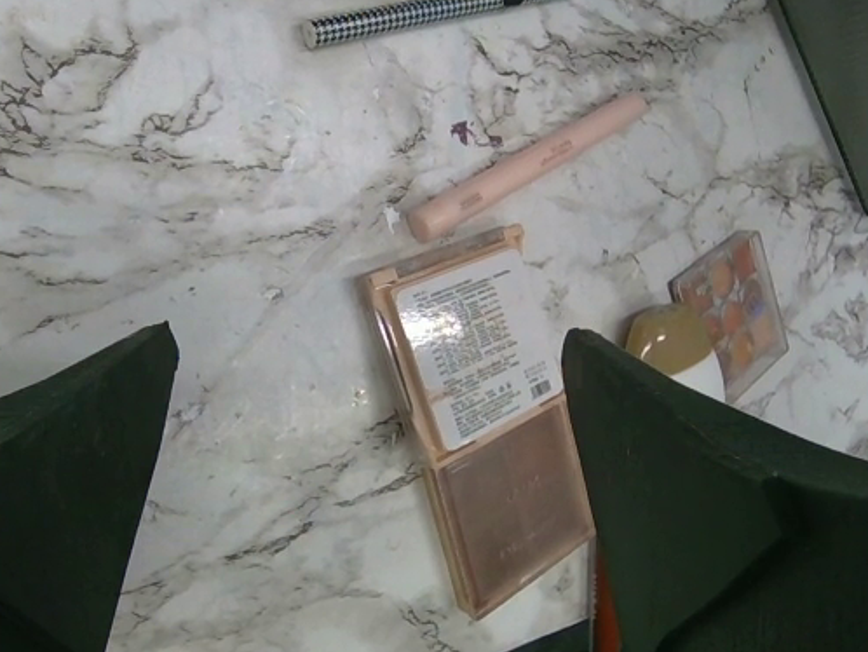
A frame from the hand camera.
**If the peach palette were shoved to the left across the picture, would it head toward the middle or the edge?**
the middle

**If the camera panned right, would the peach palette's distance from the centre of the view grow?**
no

